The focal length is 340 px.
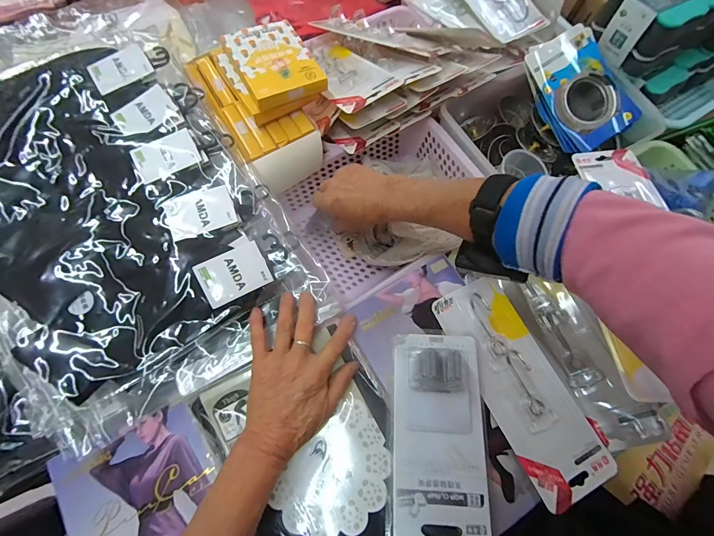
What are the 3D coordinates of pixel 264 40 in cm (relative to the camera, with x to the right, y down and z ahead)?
(-12.3, -30.4, 45.8)

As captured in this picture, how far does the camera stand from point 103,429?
0.342m

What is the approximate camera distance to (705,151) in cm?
54.8

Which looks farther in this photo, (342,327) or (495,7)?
(495,7)

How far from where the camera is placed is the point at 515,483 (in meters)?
0.347

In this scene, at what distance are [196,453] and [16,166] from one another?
14.22 inches

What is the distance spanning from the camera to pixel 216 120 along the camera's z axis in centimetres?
46.3

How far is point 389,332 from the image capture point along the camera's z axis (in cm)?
40.2

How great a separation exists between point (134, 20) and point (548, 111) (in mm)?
777

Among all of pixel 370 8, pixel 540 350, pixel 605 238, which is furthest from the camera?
pixel 370 8

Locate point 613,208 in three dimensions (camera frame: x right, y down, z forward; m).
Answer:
(0.169, -0.039, 0.224)

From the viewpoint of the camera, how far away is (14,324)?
32.4 centimetres

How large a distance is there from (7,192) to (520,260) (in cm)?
51.4

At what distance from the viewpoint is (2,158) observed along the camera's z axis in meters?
0.371

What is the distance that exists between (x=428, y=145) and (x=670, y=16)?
382mm

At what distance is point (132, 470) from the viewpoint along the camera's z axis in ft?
1.133

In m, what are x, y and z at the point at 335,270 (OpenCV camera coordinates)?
(-0.032, 0.004, 0.532)

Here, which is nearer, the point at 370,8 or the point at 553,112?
the point at 553,112

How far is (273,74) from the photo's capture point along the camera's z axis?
17.27 inches

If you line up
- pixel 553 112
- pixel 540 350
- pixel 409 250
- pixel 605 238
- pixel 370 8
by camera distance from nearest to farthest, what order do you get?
pixel 605 238 < pixel 540 350 < pixel 409 250 < pixel 553 112 < pixel 370 8

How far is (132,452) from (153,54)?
0.480 m

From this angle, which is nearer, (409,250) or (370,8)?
(409,250)

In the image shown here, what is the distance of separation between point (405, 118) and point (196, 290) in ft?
1.260
